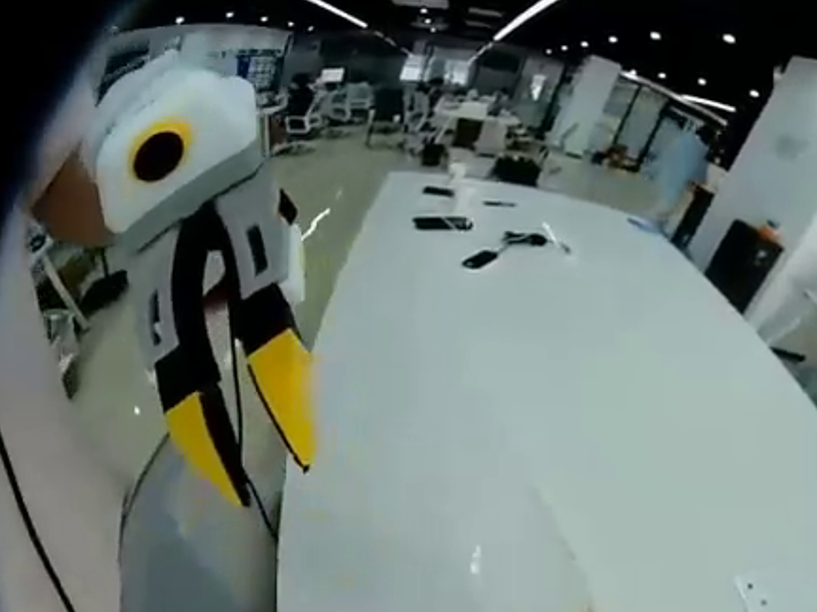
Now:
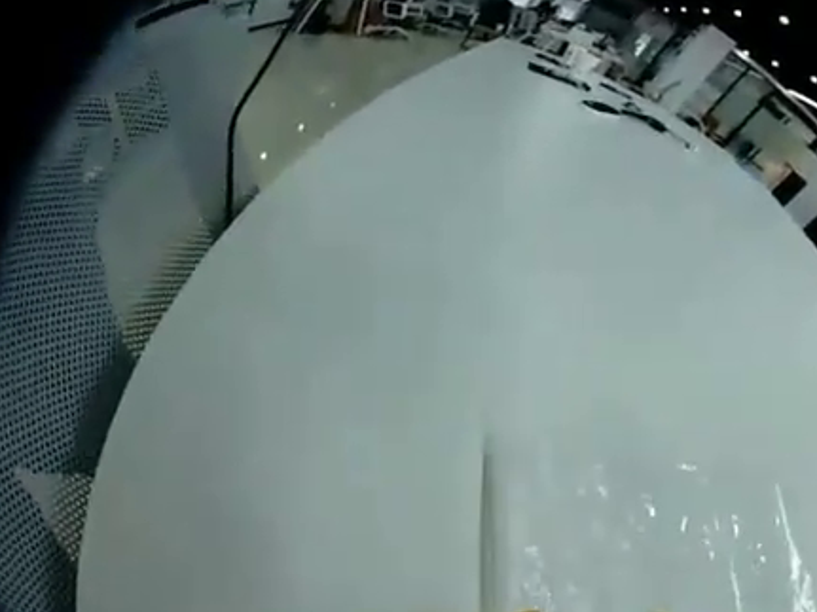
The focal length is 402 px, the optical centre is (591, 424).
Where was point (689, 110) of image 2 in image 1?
[595, 147]
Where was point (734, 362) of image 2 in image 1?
[581, 500]
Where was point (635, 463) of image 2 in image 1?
[510, 594]
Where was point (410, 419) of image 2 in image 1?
[406, 604]
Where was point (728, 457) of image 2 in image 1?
[571, 572]
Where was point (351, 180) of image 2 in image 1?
[327, 467]
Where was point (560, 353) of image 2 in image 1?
[464, 549]
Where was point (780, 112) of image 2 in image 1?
[681, 118]
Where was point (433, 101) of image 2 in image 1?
[346, 344]
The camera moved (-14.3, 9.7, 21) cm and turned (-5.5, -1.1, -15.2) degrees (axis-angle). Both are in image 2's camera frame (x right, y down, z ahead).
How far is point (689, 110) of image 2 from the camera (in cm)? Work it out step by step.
In image 1: (595, 147)
Lens distortion: too large to triangulate
Depth by eye ≈ 430.6 cm
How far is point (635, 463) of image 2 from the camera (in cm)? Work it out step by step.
In image 1: (510, 594)
Lens distortion: too large to triangulate
Depth by eye ≈ 20.7 cm
